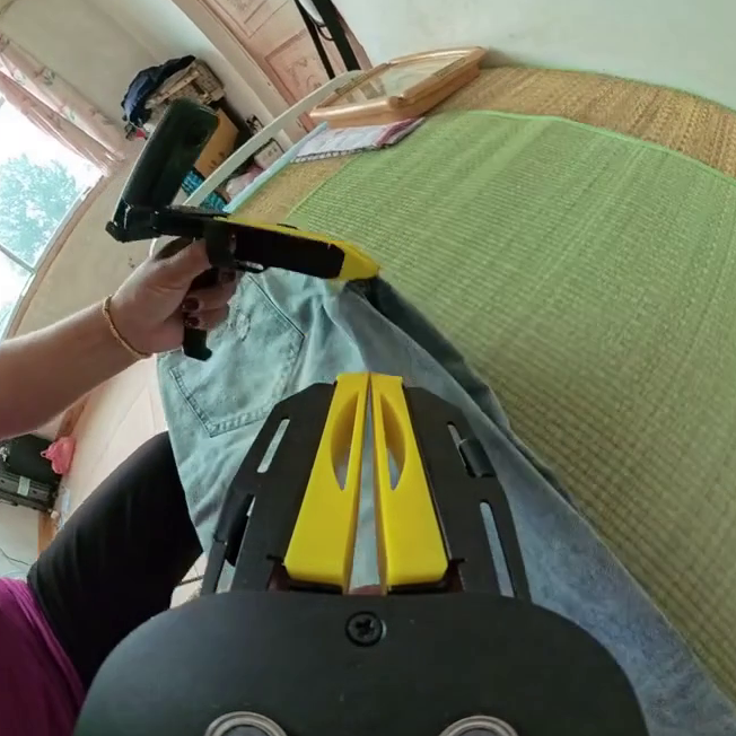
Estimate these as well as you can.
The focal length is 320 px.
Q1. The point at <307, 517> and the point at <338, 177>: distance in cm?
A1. 67.9 cm

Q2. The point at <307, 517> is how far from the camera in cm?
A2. 6.7 cm

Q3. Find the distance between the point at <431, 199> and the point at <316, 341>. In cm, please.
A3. 27.0 cm

